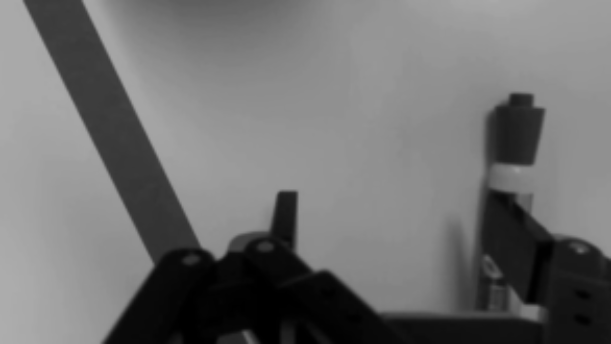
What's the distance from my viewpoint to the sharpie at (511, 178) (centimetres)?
18.5 centimetres

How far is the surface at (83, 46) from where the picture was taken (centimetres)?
19.3 centimetres

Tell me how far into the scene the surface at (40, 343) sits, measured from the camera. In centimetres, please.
21.8 centimetres

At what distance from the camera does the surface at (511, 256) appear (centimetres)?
14.1 centimetres

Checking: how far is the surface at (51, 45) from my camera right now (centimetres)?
19.4 centimetres

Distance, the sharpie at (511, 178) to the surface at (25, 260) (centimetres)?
22.2 centimetres

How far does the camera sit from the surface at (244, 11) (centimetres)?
18.8 centimetres

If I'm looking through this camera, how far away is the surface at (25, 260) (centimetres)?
21.1 centimetres

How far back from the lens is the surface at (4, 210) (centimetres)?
20.8 centimetres

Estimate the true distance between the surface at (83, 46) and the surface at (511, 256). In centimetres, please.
18.8 centimetres

